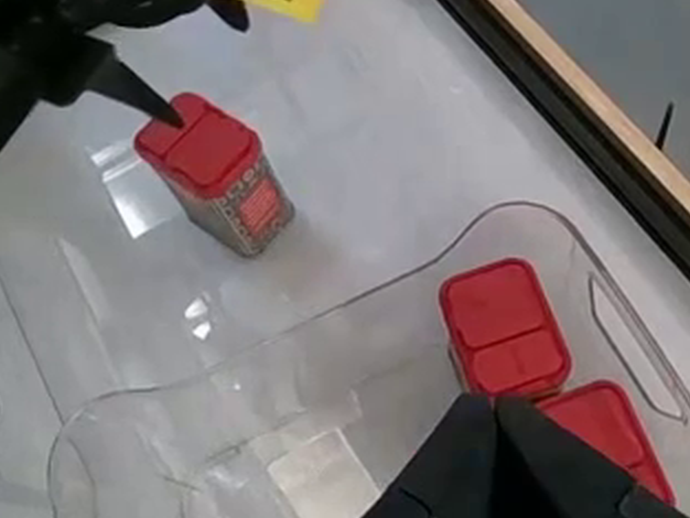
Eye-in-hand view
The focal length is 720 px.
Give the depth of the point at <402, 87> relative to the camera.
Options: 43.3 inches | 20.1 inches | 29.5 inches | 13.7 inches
20.1 inches
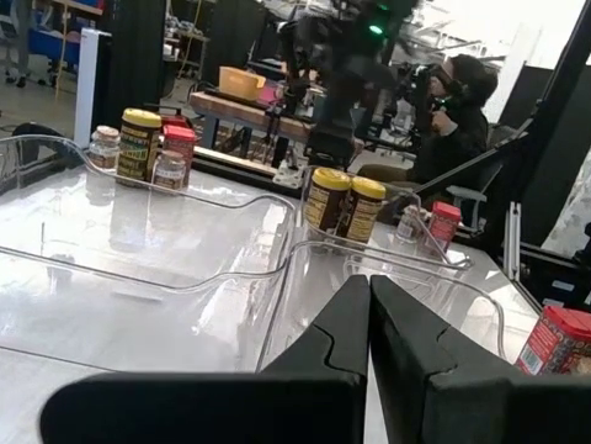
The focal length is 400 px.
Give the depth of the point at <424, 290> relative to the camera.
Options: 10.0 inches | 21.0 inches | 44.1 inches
21.0 inches
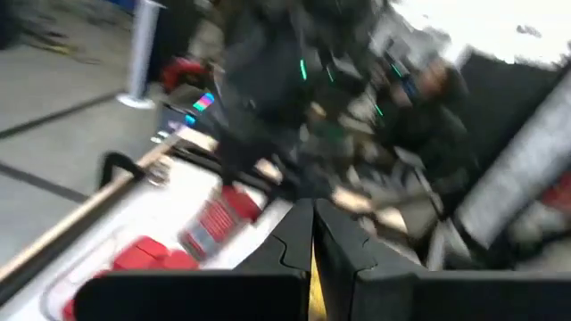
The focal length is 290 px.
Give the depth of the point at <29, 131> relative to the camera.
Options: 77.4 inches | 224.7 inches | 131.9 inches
77.4 inches
